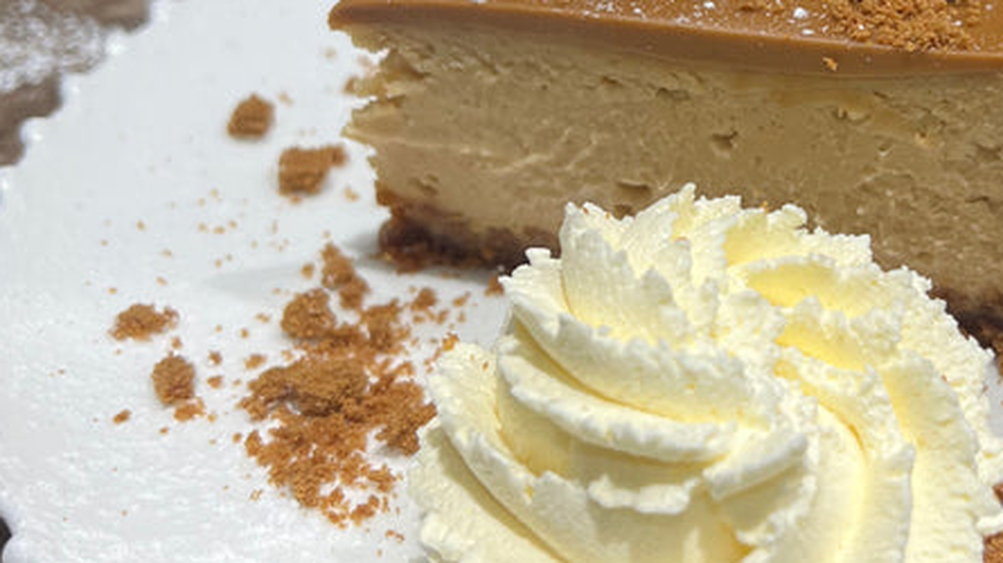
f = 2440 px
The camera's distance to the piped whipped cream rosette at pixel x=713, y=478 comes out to 269 mm.
